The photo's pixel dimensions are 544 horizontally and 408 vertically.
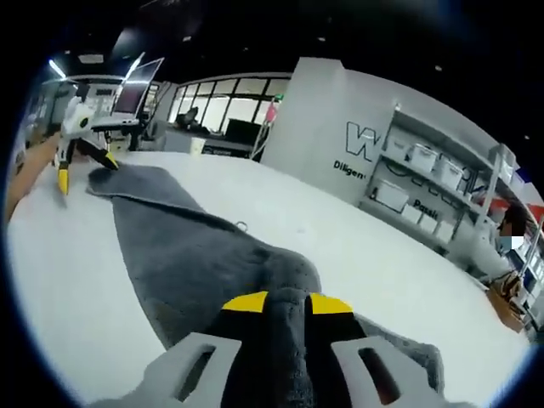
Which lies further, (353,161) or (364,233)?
(353,161)

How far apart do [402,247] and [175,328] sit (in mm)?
677

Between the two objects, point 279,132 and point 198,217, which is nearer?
point 198,217

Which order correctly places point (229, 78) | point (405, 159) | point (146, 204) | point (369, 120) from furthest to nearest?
point (229, 78) > point (369, 120) > point (405, 159) > point (146, 204)

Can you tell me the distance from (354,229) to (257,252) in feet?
1.31

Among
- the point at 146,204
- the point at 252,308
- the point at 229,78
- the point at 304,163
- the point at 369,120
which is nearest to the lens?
the point at 252,308

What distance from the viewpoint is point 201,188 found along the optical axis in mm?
422

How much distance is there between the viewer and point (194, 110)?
2537mm

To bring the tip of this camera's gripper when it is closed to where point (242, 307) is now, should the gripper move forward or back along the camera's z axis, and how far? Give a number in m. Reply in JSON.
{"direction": "back", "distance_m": 0.039}

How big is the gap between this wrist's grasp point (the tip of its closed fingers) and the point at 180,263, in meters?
0.13

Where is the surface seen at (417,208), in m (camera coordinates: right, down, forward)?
(1.869, -0.045, 1.956)

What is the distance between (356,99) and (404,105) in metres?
0.74

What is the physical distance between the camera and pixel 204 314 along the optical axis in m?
0.13

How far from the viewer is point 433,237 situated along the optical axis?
4.996 ft

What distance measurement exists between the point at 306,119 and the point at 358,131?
0.81 meters

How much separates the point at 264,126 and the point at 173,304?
111.20 inches

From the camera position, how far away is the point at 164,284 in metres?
0.14

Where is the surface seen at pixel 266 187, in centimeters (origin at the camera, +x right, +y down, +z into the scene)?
(-5.3, -8.8, 63.8)

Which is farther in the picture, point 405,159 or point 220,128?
point 220,128

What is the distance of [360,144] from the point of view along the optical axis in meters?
2.25

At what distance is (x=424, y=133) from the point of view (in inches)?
60.81

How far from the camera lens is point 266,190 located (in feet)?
1.94

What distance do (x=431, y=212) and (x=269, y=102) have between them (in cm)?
366.0

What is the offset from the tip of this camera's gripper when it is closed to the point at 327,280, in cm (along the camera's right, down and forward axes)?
(5.8, 4.8, 12.3)

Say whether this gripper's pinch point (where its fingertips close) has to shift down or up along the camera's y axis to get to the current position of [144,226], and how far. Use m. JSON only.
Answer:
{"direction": "up", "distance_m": 0.035}

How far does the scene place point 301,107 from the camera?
8.154ft

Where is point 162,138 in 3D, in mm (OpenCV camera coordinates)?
(-1981, -1234, 2342)
